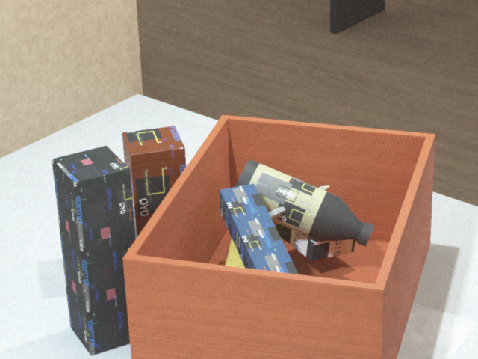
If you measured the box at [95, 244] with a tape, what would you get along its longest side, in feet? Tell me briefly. The actual length of the box at [95, 244] is close to 0.8 feet.
